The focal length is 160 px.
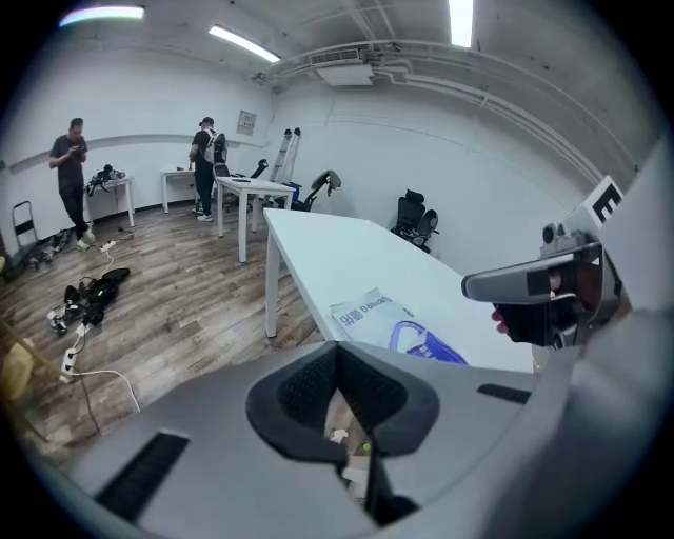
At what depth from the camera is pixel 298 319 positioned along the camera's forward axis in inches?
44.18

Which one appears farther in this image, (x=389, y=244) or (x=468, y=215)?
(x=468, y=215)

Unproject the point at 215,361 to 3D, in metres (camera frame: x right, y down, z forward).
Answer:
(-0.669, 0.534, 0.681)

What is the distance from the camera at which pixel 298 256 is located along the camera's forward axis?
0.327 meters

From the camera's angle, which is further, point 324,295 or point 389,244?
point 389,244

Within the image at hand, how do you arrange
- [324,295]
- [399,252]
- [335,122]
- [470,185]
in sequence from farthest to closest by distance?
1. [335,122]
2. [470,185]
3. [399,252]
4. [324,295]

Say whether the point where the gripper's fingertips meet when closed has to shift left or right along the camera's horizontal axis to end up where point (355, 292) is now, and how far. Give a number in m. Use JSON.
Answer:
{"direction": "right", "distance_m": 0.028}

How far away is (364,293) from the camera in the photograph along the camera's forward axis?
279 millimetres

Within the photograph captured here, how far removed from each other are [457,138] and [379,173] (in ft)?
4.643

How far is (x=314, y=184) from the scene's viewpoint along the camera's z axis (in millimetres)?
2373

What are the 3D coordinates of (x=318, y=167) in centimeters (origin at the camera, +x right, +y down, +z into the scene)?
(-34.5, -205.2, 297.7)

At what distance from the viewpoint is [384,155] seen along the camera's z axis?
2.318 m

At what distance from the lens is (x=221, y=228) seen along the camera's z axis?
1.778 metres

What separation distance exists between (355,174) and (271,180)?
204.5 centimetres

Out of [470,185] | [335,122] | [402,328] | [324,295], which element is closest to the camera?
[402,328]

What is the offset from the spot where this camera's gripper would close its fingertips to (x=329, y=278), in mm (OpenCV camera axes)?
(-19, -31, 178)

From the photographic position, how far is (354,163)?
261.8 centimetres

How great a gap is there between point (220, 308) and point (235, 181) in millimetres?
1144

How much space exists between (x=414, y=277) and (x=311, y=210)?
331.2cm

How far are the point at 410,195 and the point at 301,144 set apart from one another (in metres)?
2.603

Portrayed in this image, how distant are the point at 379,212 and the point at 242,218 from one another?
2223mm

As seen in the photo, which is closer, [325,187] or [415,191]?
[415,191]

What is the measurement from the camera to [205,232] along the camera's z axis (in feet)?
5.929

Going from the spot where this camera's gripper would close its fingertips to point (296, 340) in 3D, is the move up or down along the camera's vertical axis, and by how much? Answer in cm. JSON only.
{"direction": "down", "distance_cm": 43.6}

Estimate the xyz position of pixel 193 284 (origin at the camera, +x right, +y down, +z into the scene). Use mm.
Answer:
(-1177, 154, 1052)

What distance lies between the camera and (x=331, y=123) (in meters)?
2.524

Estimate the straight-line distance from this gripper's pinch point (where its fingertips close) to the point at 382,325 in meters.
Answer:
0.105
